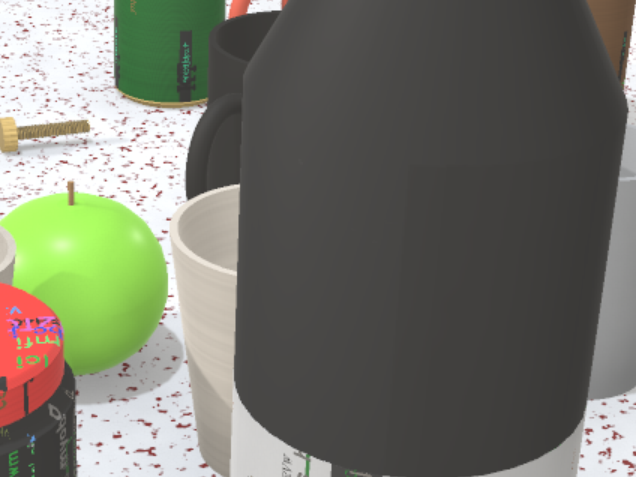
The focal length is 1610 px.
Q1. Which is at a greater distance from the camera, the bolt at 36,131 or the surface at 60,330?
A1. Between the bolt at 36,131 and the surface at 60,330, the object deeper in the scene is the bolt at 36,131.

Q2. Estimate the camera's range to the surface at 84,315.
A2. The surface at 84,315 has a depth from the camera of 64.9 centimeters.

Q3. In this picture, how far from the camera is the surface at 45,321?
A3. Looking through the camera, the surface at 45,321 is about 49.0 centimeters away.

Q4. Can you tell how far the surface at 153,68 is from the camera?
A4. The surface at 153,68 is at a depth of 95.1 centimeters.

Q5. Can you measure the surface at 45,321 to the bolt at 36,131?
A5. Between the surface at 45,321 and the bolt at 36,131, the distance is 42.1 centimeters.

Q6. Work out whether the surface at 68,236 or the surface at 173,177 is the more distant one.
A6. Of the surface at 68,236 and the surface at 173,177, the more distant from the viewpoint is the surface at 173,177.

